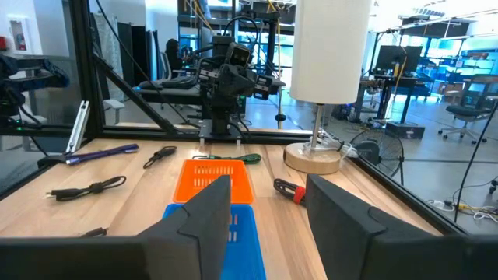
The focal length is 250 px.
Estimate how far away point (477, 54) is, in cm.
431.0
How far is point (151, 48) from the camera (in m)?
5.457
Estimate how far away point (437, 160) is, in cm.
328.6
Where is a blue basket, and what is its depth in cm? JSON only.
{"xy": [243, 263], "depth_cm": 28.2}
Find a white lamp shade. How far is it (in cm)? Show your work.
Pixel: (331, 19)
Endpoints: (294, 48), (362, 53)
Size in pixels = sqrt((362 - 294)^2 + (53 - 48)^2) = 68 px
True size: about 14.2 cm
Distance from the camera = focal length * true size / size in pixels = 250 * 14.2 / 68 = 52.2 cm
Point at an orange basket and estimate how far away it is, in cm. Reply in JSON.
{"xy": [201, 170], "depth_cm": 47.5}
